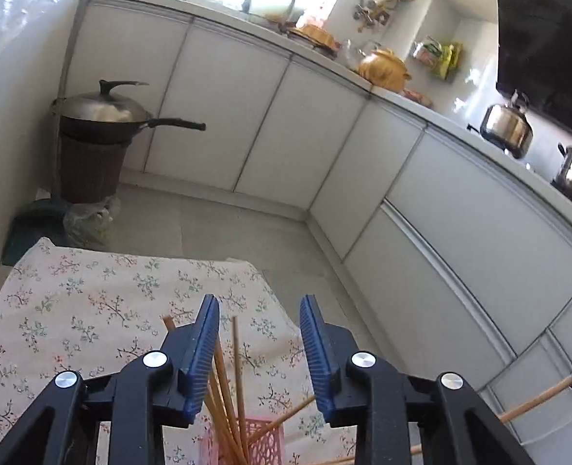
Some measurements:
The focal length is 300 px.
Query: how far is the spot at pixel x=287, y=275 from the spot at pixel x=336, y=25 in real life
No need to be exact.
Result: around 144 centimetres
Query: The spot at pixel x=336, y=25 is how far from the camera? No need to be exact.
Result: around 144 centimetres
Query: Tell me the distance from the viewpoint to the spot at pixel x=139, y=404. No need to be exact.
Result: around 6 centimetres
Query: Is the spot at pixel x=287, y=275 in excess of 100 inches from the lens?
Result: no
